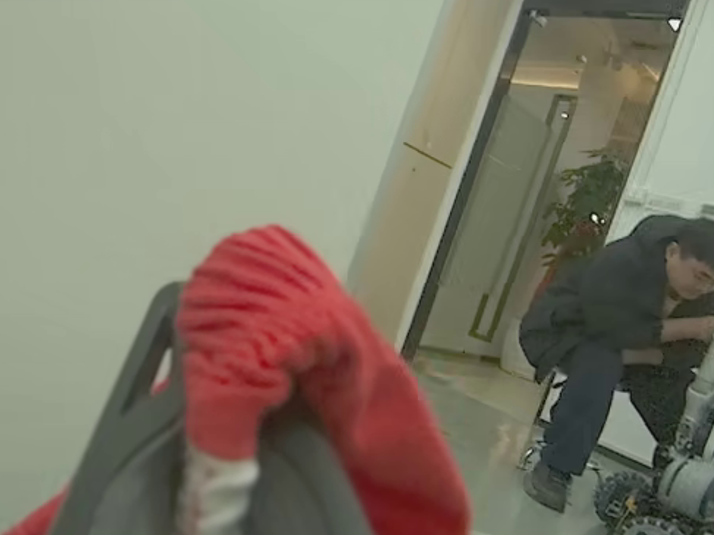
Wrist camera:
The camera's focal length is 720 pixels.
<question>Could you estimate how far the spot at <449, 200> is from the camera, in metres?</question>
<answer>4.545</answer>
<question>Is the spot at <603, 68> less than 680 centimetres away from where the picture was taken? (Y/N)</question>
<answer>Y.</answer>
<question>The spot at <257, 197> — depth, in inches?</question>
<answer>37.7</answer>
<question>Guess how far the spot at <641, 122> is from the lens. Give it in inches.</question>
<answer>170.8</answer>
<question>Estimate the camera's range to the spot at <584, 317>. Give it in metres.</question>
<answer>2.713</answer>
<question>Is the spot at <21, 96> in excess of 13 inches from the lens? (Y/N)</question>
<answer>Y.</answer>
